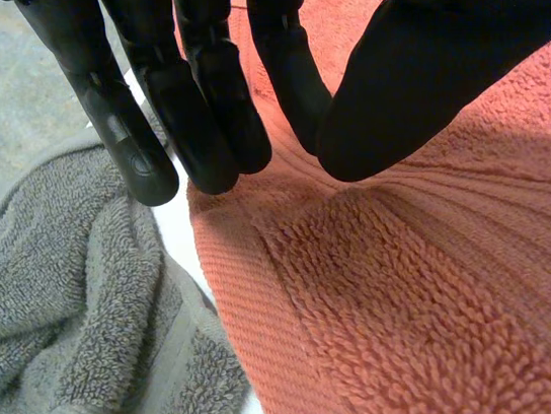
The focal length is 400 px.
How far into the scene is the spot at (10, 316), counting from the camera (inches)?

approx. 8.3 in

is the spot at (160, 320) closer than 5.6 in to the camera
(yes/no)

no

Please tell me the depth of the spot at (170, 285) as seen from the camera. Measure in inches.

approx. 7.9 in

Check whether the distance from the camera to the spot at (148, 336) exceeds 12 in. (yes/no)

no

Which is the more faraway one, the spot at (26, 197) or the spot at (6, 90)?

the spot at (6, 90)

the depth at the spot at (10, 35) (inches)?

approx. 19.8 in

